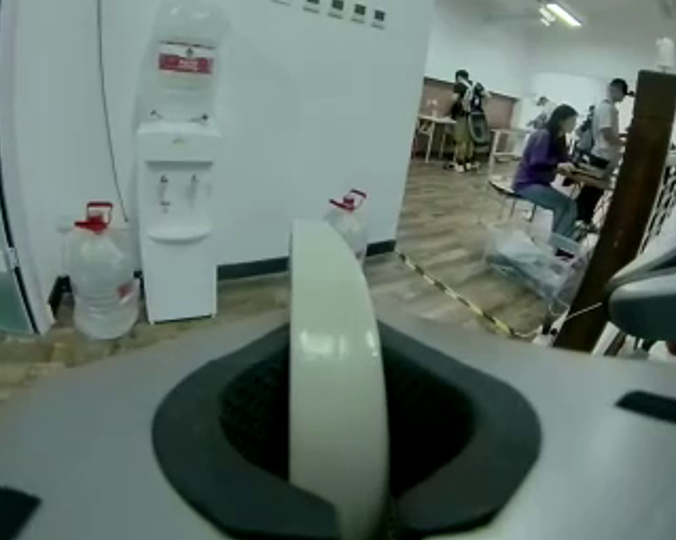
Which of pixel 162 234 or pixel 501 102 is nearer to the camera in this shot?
pixel 162 234

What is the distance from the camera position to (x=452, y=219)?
2893mm

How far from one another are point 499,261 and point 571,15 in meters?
4.79

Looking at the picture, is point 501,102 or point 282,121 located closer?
point 282,121

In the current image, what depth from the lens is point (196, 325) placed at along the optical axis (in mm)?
1388

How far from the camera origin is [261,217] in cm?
158.3

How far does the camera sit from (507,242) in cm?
208.9

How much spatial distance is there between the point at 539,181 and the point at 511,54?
4.29 m

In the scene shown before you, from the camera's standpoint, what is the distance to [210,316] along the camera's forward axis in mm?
1441

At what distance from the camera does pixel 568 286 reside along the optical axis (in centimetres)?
182.7

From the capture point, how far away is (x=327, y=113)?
143.4 cm

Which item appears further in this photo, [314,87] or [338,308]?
[314,87]

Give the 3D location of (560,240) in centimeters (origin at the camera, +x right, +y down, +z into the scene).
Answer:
(155.4, -11.7, 201.9)

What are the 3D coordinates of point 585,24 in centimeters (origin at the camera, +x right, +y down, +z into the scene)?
(463.7, -400.0, 370.9)

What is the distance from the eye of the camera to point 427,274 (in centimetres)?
201.0

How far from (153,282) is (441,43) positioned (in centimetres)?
479.5

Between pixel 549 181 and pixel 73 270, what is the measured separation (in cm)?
298.6

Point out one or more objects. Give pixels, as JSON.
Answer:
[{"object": "pale band", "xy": [338, 365]}]
